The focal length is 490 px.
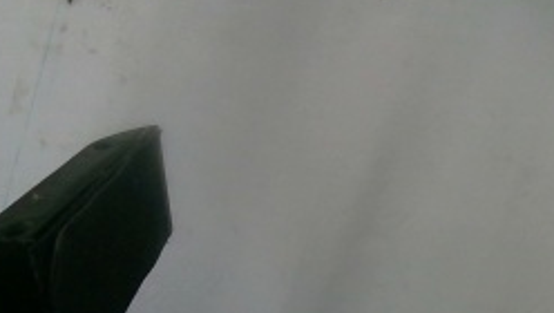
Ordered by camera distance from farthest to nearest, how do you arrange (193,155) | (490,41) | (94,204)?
(193,155) > (490,41) > (94,204)

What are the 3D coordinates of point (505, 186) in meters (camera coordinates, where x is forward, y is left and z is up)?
(0.199, -0.098, -0.013)

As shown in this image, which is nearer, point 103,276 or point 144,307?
point 103,276

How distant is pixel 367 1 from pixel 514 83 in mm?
72

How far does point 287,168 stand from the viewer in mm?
214

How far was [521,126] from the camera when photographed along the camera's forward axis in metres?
0.20

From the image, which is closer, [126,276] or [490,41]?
[126,276]

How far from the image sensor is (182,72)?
0.717 ft

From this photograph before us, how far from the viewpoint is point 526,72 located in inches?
7.63

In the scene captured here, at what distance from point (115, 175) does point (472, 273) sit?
0.17 m

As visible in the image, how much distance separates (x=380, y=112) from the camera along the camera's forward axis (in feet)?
0.67

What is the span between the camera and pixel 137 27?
22.0 cm

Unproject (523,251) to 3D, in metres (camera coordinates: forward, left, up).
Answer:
(0.199, -0.106, -0.041)

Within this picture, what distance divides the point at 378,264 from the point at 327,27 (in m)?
0.10

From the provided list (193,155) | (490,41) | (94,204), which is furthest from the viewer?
(193,155)

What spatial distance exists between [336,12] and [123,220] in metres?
0.15

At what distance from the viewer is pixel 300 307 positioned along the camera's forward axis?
8.53 inches

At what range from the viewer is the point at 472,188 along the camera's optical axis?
201mm

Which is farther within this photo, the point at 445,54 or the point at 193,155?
the point at 193,155

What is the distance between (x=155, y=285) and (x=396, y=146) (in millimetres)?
124

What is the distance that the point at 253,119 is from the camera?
0.21 meters

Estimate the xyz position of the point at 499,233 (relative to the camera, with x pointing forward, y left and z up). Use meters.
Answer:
(0.200, -0.096, -0.033)
